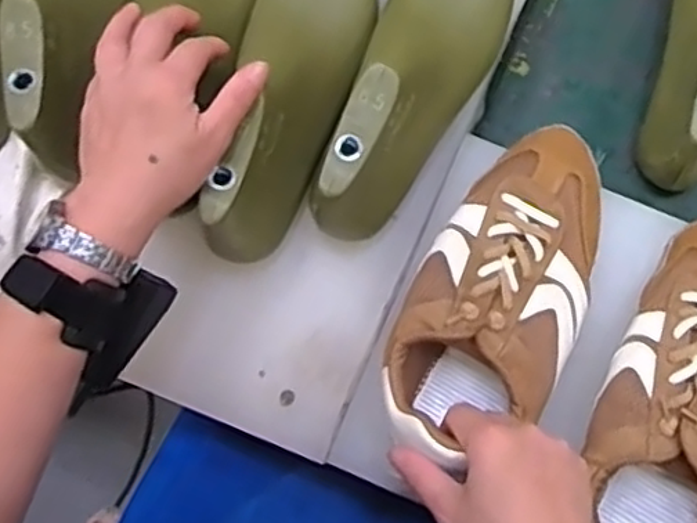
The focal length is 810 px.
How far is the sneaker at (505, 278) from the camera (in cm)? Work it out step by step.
Opposite edges: (578, 134), (425, 456)
Real size parallel to the image plane ≈ 22.7 cm
Apparent size = √((578 - 425)² + (456 - 134)²) = 357 px
Distance from the camera = focal length · real size / apparent size = 810 · 22.7 / 357 = 51.5 cm
